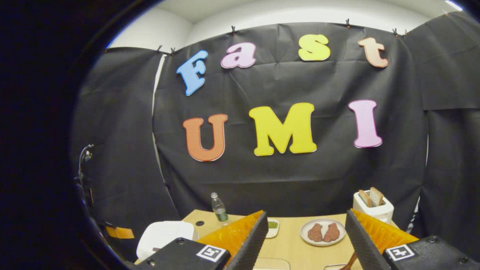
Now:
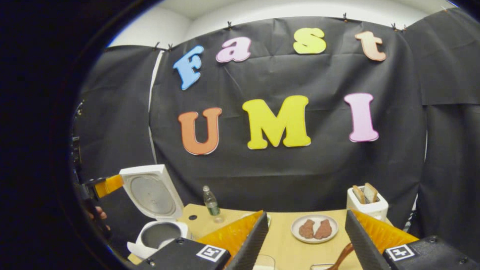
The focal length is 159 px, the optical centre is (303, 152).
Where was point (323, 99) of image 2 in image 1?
[328, 106]
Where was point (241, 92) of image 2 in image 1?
[247, 98]
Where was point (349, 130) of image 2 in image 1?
[353, 136]
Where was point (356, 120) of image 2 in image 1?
[360, 127]
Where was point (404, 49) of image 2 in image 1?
[405, 54]
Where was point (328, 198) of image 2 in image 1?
[335, 202]
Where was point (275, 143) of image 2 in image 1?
[282, 150]
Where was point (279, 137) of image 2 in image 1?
[286, 144]
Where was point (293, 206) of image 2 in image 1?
[301, 211]
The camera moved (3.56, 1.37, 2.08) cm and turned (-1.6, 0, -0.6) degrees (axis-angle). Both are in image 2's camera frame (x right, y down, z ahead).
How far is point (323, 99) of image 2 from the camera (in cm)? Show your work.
In image 1: (328, 106)
Lens distortion: too large to triangulate
Estimated depth ~ 82.4 cm
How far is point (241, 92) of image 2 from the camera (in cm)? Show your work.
In image 1: (247, 98)
Lens distortion: too large to triangulate
Estimated depth ~ 80.9 cm
